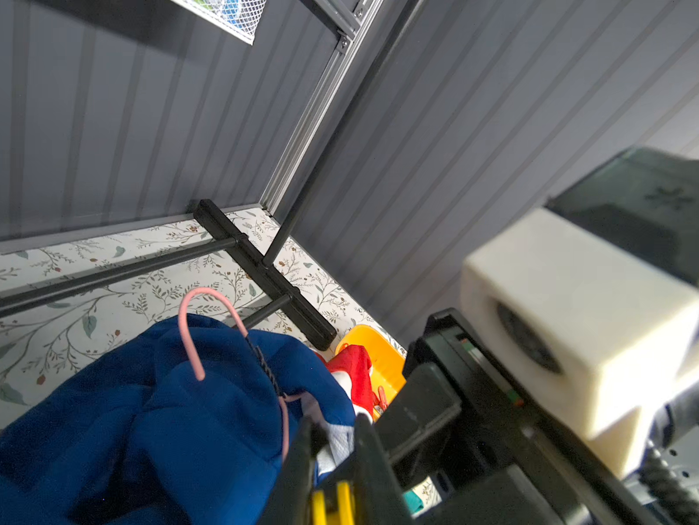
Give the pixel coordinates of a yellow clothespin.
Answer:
(347,505)

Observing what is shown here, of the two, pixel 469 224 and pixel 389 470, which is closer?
pixel 389 470

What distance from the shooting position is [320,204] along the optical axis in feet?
2.643

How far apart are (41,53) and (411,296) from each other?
741 millimetres

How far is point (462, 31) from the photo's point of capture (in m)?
0.599

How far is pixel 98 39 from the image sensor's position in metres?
0.322

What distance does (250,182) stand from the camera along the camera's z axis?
2.458ft

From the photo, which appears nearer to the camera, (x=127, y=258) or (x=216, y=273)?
(x=127, y=258)

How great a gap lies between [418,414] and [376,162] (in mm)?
674

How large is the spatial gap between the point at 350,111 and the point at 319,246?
1.442ft

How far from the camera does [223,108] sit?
528mm

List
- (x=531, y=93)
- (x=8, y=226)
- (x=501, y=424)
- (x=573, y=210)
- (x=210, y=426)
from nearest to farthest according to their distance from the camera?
(x=573, y=210)
(x=501, y=424)
(x=210, y=426)
(x=8, y=226)
(x=531, y=93)

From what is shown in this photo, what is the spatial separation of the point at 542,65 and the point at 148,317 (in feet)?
2.572

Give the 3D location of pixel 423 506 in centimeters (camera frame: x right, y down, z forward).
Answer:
(11.1, 34.9, 45.7)

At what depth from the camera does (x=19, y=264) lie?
13.68 inches

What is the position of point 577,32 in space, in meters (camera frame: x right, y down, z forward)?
(0.397, -0.378, 0.539)

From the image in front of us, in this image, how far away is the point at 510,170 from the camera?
62.4 cm

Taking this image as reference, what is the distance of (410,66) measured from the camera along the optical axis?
645 mm
